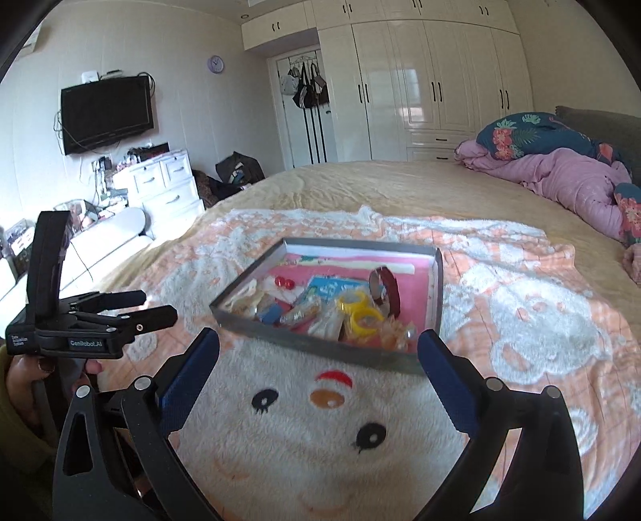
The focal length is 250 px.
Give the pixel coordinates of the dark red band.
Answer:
(390,289)

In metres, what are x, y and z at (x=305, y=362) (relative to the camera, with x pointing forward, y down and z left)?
(0.274, 0.116, 0.016)

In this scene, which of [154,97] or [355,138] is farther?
[355,138]

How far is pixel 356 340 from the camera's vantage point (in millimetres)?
272

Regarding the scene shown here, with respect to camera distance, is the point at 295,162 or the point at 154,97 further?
the point at 295,162

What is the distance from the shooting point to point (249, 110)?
257.5 cm

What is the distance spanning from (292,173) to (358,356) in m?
1.444

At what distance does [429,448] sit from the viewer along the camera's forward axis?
15.1 centimetres

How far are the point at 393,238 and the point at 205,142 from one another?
2313 millimetres

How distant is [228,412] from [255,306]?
15.9 cm

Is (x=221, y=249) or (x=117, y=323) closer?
(x=117, y=323)

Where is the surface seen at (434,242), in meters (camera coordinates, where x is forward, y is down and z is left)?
(0.467, -0.043, -0.239)

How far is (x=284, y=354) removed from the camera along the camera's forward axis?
28.8 cm

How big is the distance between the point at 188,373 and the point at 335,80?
2.967 m

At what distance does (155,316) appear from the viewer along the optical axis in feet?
0.518

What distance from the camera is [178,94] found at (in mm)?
1559

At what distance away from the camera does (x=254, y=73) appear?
2.488 meters

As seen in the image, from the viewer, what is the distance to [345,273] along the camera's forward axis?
41.6 centimetres
